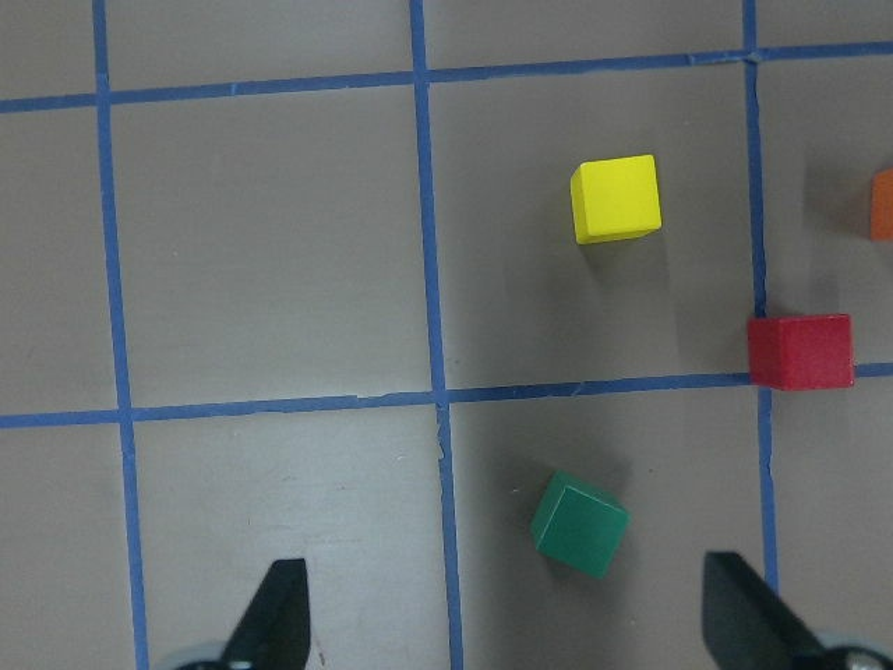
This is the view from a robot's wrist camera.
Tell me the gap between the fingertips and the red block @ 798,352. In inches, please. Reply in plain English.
Approximately 14.0 inches.

